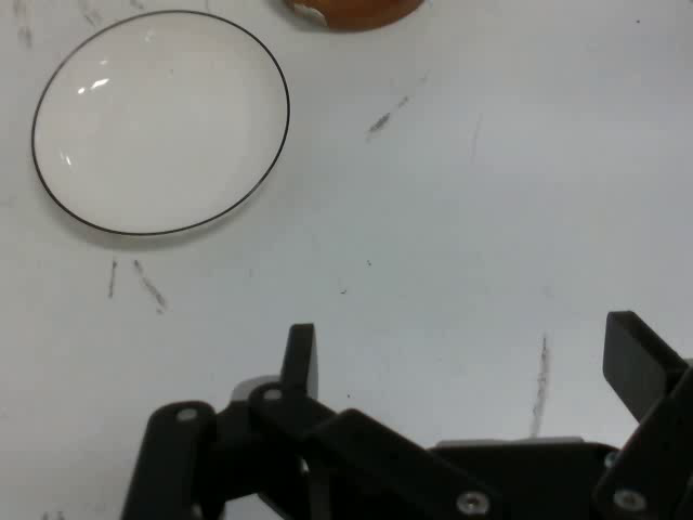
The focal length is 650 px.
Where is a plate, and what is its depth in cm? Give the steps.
Location: (160, 121)
Endpoints: (33, 148), (288, 97)
Size in the image = √((288 - 33)² + (148 - 97)²) = 260 px
True size ≈ 18.1 cm
Distance from the camera = focal length · true size / size in the image = 650 · 18.1 / 260 = 45.3 cm
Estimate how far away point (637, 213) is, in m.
0.443
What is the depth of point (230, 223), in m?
0.451
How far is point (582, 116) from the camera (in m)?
0.470
